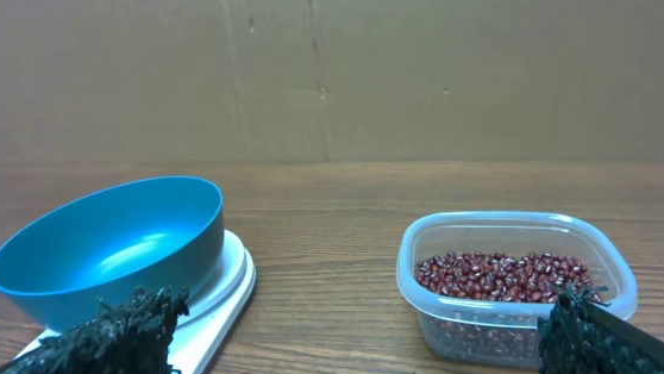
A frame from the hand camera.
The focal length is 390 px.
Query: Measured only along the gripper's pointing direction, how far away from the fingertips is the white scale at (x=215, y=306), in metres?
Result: about 0.177m
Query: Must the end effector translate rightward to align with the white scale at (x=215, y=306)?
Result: no
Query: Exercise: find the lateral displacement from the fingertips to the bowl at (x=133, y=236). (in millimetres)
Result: 232mm to the left
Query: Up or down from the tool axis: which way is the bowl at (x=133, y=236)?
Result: down
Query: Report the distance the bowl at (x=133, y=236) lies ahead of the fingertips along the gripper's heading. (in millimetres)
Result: about 249mm
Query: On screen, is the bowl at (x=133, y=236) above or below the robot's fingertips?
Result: above
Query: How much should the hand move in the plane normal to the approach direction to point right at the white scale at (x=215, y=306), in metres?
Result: 0.127m to the left, 0.168m down
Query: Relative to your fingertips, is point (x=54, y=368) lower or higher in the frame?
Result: lower
